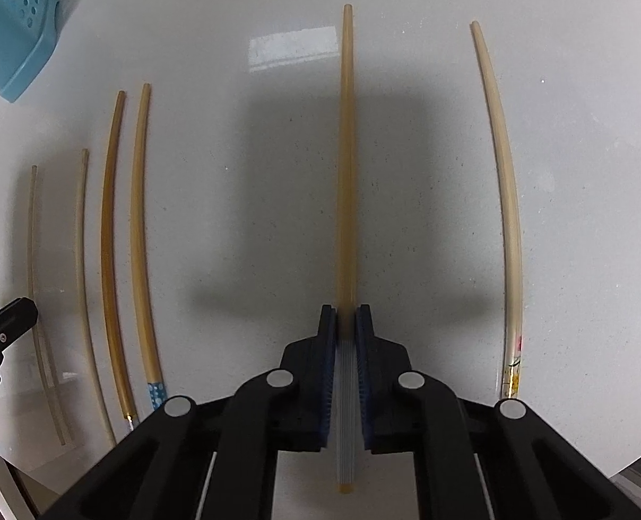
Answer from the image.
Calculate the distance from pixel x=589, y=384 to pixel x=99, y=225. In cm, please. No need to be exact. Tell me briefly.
Looks like 28 centimetres.

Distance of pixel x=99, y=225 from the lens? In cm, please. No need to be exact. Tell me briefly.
I'd estimate 15 centimetres.

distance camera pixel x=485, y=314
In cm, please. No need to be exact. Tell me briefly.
Roughly 13 centimetres from the viewpoint.

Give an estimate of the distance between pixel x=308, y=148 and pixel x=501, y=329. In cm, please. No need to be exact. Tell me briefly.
Around 12 centimetres, point to point.

